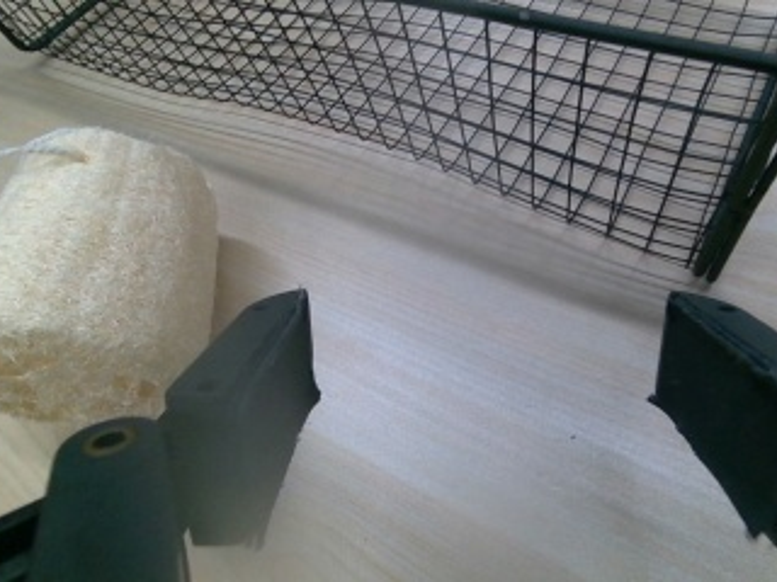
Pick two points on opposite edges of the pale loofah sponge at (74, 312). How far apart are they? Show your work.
Physical span ≈ 8.6 cm
Opposite edges: (13, 410), (174, 153)
Span in pixels = √((174 − 13)² + (410 − 153)²) = 303 px
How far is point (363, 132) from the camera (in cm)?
22.1
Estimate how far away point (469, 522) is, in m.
0.138
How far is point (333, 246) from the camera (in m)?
0.193
